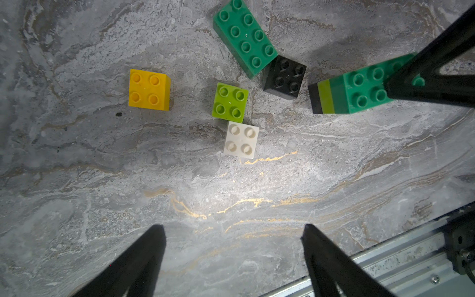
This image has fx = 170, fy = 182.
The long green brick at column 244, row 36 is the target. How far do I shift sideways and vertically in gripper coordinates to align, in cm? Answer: 1.0 cm to the right / 10.0 cm up
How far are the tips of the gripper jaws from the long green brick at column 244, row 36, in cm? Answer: 15.8 cm
